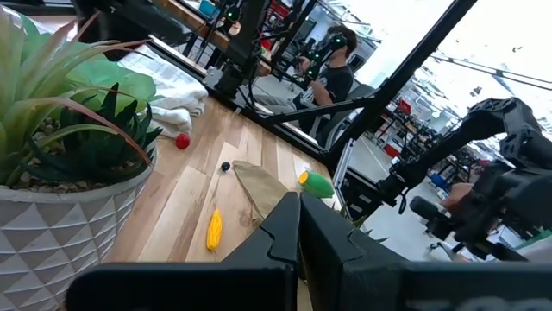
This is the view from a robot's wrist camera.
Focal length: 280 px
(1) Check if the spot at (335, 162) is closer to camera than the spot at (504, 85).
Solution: yes
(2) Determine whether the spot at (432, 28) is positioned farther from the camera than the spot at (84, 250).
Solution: yes
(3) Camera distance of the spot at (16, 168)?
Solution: roughly 13.1 cm
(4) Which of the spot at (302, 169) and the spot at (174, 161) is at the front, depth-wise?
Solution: the spot at (174, 161)
